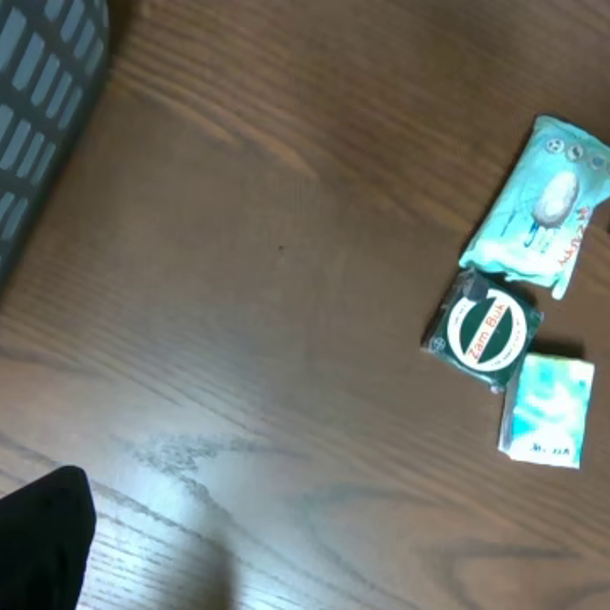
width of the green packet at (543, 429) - 54 millimetres
